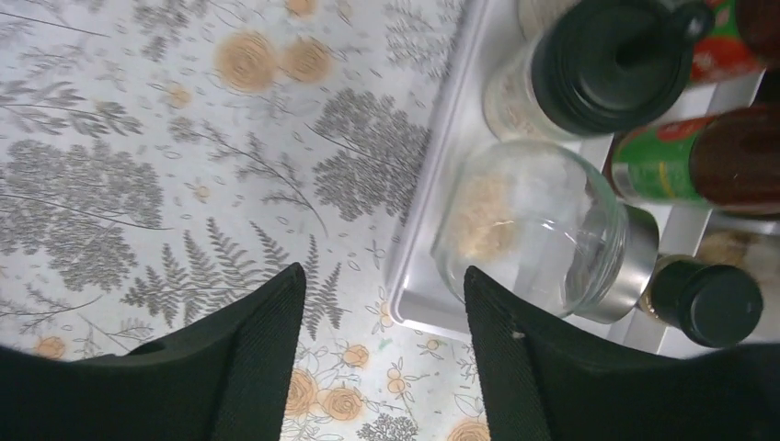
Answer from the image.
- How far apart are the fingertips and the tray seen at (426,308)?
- 0.147 metres
